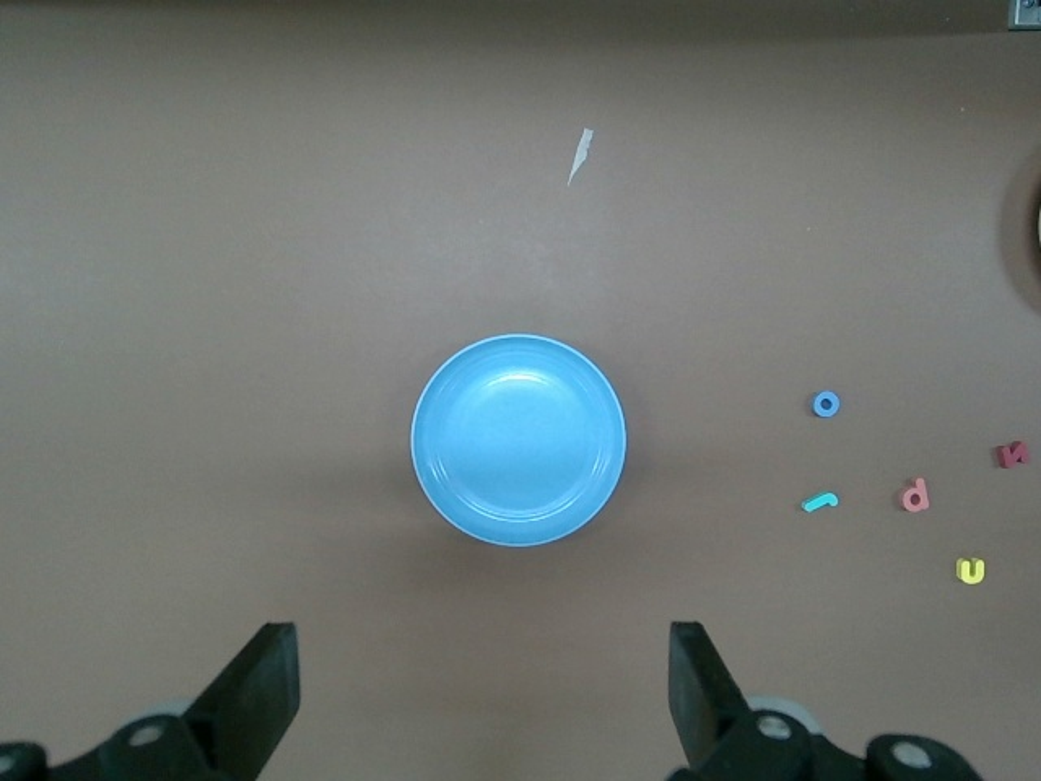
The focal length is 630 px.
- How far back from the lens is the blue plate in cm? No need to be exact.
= 60
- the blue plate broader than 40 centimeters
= No
